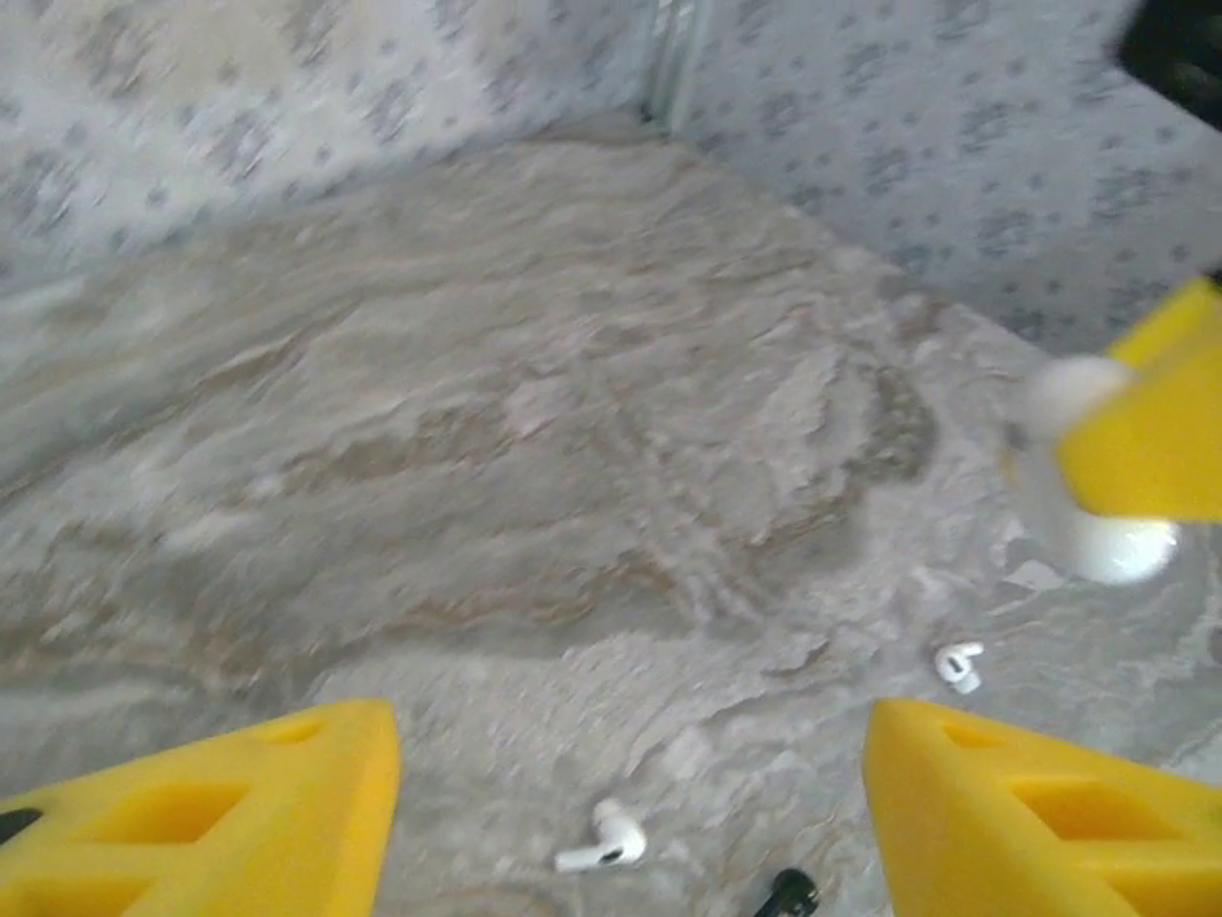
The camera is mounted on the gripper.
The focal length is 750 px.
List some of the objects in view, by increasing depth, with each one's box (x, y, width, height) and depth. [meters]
1. white earbud: [554, 799, 93, 74]; 0.269 m
2. white earbud: [934, 642, 49, 53]; 0.352 m

